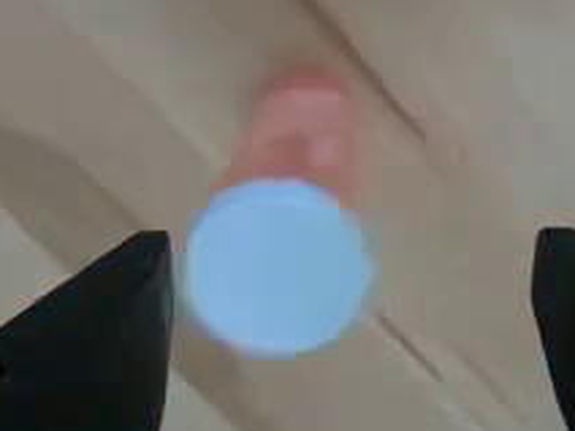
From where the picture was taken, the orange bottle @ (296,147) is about 139 millimeters away.
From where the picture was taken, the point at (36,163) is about 192 millimeters away.
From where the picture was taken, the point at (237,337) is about 133 millimeters away.
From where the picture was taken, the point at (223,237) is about 126 millimeters away.
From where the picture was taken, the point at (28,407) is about 65 millimeters away.
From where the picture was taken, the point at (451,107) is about 176 millimeters away.
